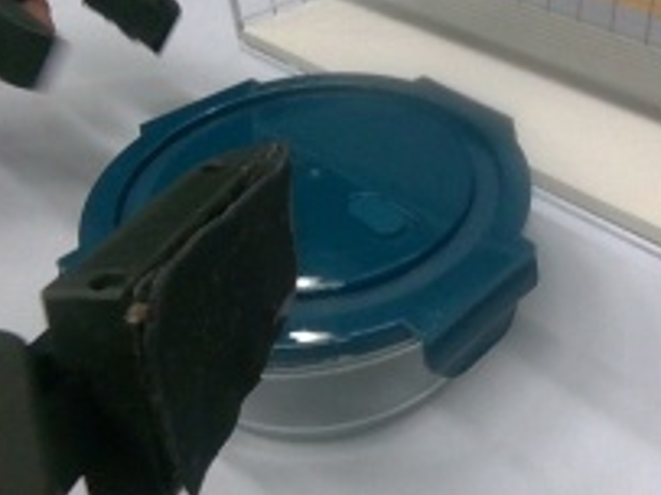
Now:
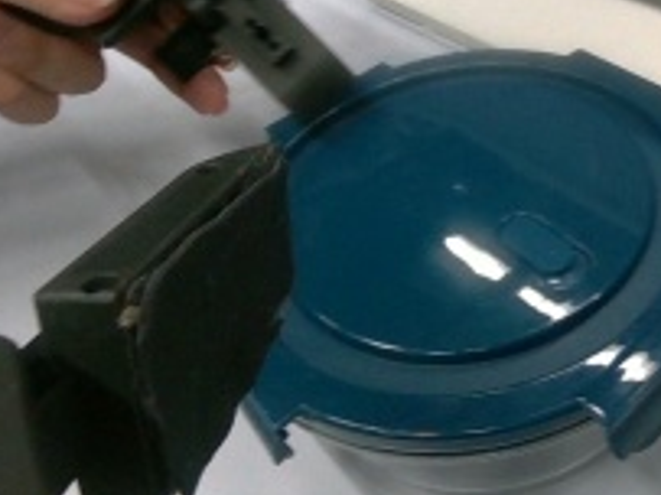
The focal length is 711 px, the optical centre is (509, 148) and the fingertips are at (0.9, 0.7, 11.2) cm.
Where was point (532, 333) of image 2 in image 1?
[367, 276]
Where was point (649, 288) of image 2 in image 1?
[464, 247]
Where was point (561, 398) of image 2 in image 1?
[387, 319]
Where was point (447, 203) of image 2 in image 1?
[304, 183]
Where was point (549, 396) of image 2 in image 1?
[377, 317]
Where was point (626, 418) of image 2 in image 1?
[440, 335]
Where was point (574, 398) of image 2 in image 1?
[397, 320]
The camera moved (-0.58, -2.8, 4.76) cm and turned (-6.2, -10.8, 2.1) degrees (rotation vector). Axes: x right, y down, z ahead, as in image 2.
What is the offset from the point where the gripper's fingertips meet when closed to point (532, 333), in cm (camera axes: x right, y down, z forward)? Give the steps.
Same point in image 1: (367, 276)
Lens distortion: small
With the camera's turn undone = (367, 276) rotated by (6.2, 10.8, -2.1) degrees = (507, 198)
Disparity in y = 198 − 333 = -135 px
Pixels from centre = 198 − 148 = 50 px
Depth = (focal length × move down − pixels from centre × move ahead) ÷ disparity = (711 × (-2.8) − 50 × 4.76) ÷ (-135) = (-1990.8 − 238) ÷ (-135) = -2228.8 ÷ (-135) = 16.5 cm
Right of the camera = (x − centre x) × depth ÷ focal length = (532 − 509) × 16.5 ÷ 711 = 0.5 cm
Down from the camera = (y − centre y) × depth ÷ focal length = (333 − 148) × 16.5 ÷ 711 = 4.3 cm
From the fingertips = (right, down, depth) − fingertips = (0.5, 4.3, 16.5) − (0.9, 0.7, 11.2) = (-0.4, 3.6, 5.3) cm
Between the fingers? no
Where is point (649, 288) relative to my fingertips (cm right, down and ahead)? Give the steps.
Same point in image 1: (464, 247)
Lens distortion: small
With the camera's turn undone = (464, 247) rotated by (6.2, 10.8, -2.1) degrees = (601, 169)
Disparity in y = 169 − 288 = -119 px
Pixels from centre = 169 − 148 = 21 px
Depth = (focal length × move down − pixels from centre × move ahead) ÷ disparity = (711 × (-2.8) − 21 × 4.76) ÷ (-119) = (-1990.8 − 99.96) ÷ (-119) = -2090.76 ÷ (-119) = 17.6 cm
Right of the camera = (x − centre x) × depth ÷ focal length = (649 − 509) × 17.6 ÷ 711 = 3.5 cm
Down from the camera = (y − centre y) × depth ÷ focal length = (288 − 148) × 17.6 ÷ 711 = 3.5 cm
From the fingertips = (right, down, depth) − fingertips = (3.5, 3.5, 17.6) − (0.9, 0.7, 11.2) = (2.6, 2.8, 6.4) cm
Between the fingers? no
